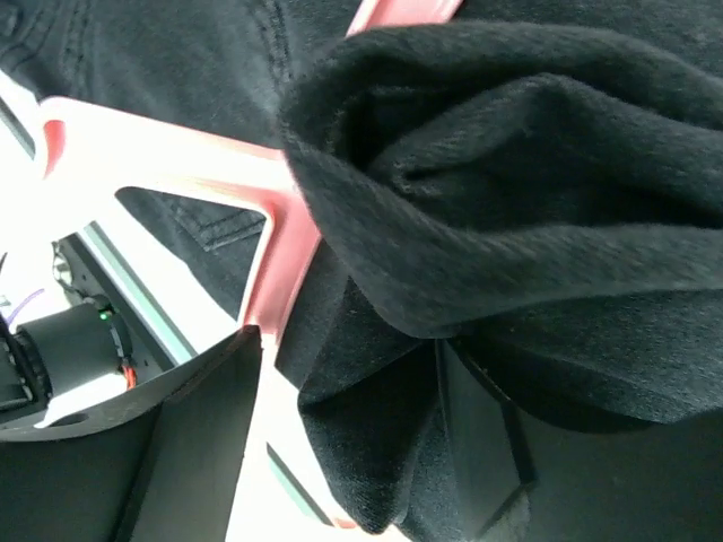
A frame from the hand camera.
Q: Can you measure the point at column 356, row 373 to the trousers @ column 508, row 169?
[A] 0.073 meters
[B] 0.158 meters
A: [A] 0.073 meters
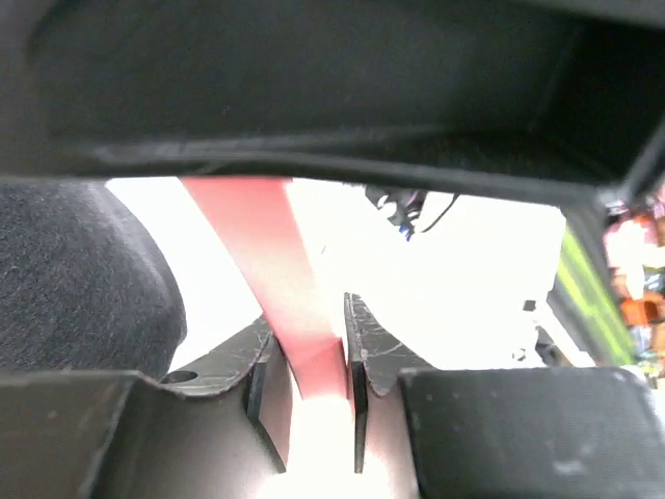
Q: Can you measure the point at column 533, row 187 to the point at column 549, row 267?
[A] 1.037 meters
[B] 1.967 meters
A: [A] 1.037 meters
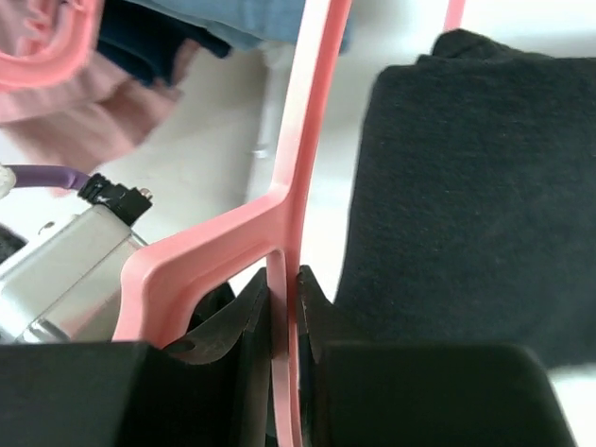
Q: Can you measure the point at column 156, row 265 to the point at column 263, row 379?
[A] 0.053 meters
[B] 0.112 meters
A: [A] 0.053 meters
